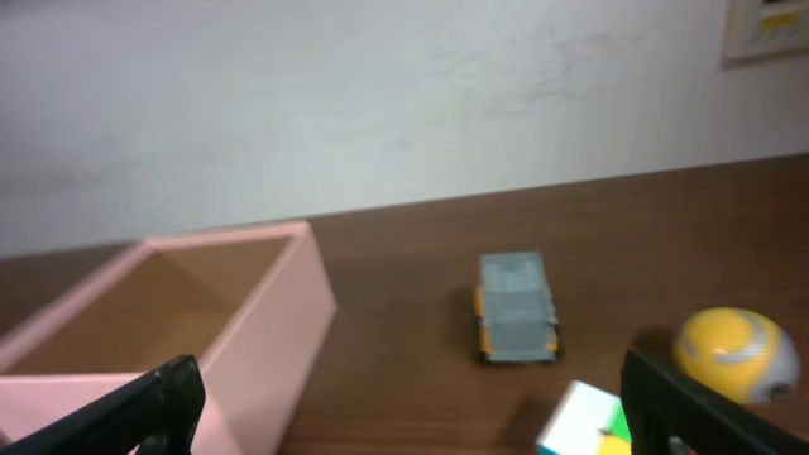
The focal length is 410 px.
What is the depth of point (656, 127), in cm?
55.5
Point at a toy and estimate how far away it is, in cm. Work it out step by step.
Location: (515, 311)
Opposite edges: (512, 252), (519, 361)
Apparent span = sqrt((519 - 512)**2 + (361 - 252)**2) = 109 px
Real span ~ 8.1 cm
Depth = focal length * real span / apparent span = 410 * 8.1 / 109 = 30.5 cm
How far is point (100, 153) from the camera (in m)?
0.651
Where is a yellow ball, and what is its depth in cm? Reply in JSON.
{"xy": [735, 349], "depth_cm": 24.3}
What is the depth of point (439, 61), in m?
0.544
